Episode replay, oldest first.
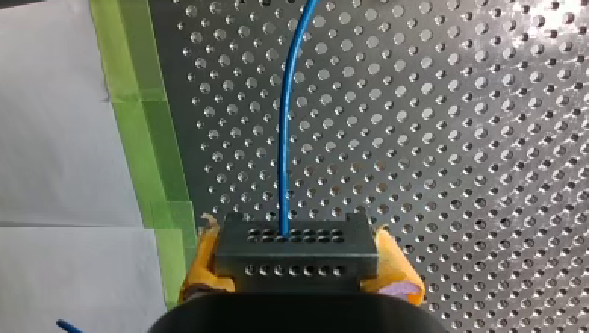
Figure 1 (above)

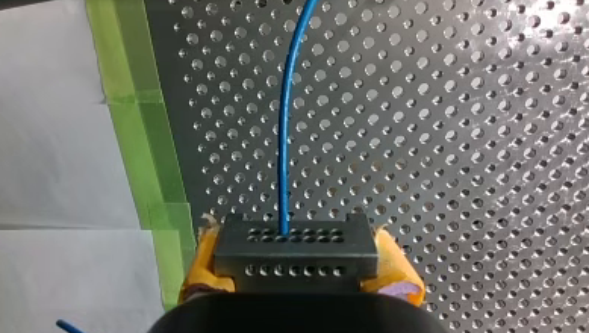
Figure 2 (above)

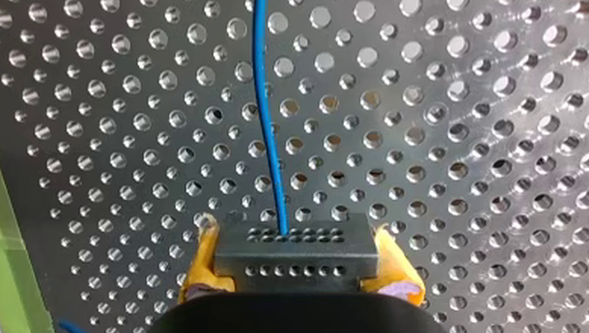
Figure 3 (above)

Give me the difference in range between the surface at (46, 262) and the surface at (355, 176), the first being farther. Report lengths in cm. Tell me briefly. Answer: Around 4.9cm deeper.
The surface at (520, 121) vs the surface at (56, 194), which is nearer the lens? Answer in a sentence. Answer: The surface at (520, 121) sits closer.
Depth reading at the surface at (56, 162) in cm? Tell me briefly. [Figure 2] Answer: Looks like 41.9cm.
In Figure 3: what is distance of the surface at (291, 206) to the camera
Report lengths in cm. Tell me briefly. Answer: 24.9cm or so.
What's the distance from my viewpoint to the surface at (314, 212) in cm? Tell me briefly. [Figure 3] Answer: Maybe 24.9cm.
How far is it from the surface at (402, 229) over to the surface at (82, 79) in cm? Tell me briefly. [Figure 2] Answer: approx 30.5cm
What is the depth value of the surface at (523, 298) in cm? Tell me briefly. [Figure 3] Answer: About 25.0cm from the camera.
